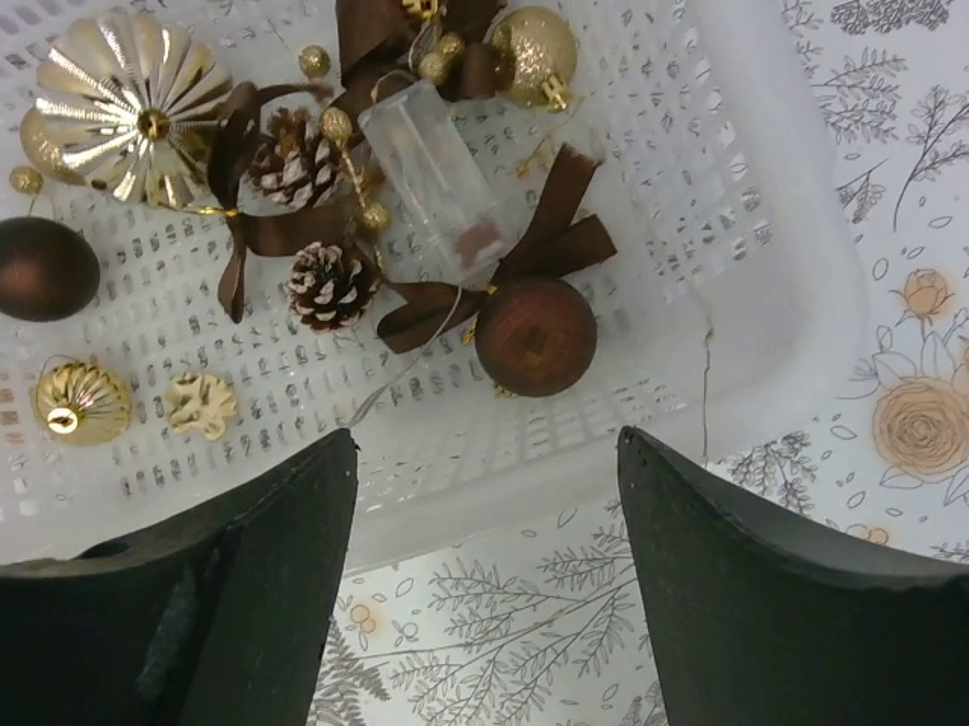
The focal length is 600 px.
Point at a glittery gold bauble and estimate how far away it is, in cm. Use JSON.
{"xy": [536, 46], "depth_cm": 23.3}
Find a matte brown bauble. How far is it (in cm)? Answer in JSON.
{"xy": [536, 336], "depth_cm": 22.1}
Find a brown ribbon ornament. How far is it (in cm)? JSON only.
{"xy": [556, 248], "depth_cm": 24.8}
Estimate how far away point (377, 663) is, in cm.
26.4
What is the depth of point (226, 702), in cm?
7.8
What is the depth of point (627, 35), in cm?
27.0
